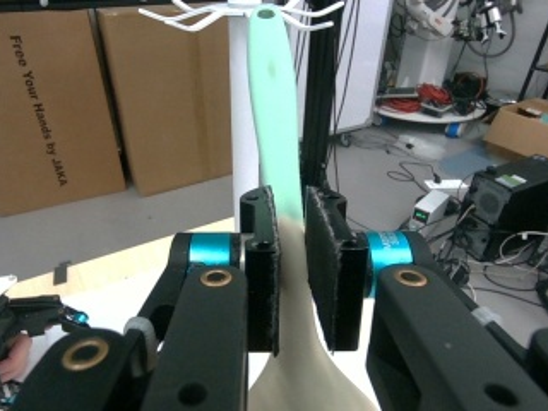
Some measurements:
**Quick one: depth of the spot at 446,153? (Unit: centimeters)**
237.0 cm

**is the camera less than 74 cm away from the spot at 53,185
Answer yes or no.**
no

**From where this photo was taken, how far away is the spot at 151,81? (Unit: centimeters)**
167.3 cm

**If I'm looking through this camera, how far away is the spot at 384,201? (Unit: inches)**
76.3 in

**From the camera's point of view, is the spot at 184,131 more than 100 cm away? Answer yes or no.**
yes

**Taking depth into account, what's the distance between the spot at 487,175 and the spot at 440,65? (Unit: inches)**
59.1 in

